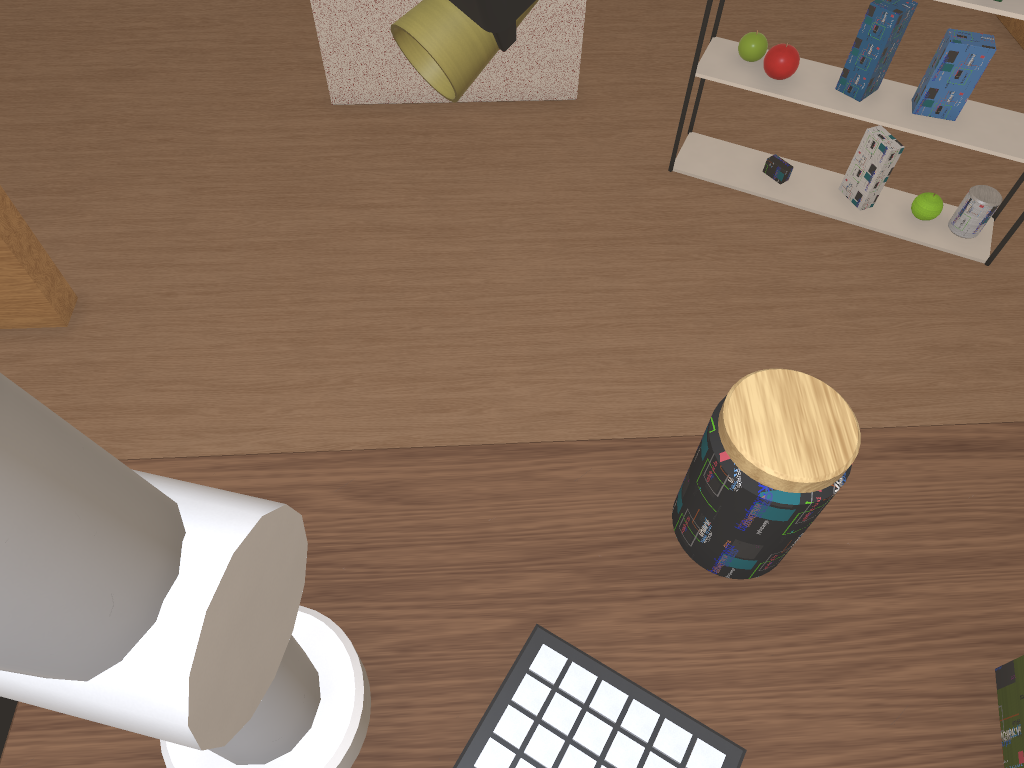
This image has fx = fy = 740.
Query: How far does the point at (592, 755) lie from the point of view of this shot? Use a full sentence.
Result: From the lens, the point at (592, 755) is about 39.3 cm away.
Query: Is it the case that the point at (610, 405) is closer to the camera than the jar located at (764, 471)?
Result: no
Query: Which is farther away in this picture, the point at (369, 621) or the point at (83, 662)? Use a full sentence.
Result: Ranking the point at (369, 621) and the point at (83, 662) by depth, the farther comes out as the point at (369, 621).
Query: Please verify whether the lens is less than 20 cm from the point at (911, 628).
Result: no
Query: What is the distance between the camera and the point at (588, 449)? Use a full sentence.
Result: In this image, the depth of the point at (588, 449) is roughly 51.8 cm.
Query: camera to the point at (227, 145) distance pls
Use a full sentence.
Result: Seen from the camera, the point at (227, 145) lies at a depth of 199.1 cm.
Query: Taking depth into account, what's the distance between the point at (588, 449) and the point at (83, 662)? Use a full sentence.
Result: Going straight from the point at (588, 449) to the point at (83, 662) covers 36.0 cm.
